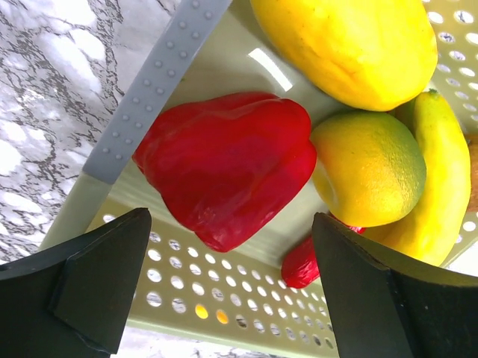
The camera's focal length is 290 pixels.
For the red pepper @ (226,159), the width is eight centimetres.
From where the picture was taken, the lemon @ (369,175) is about fifteen centimetres away.
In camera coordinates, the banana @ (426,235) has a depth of nineteen centimetres.
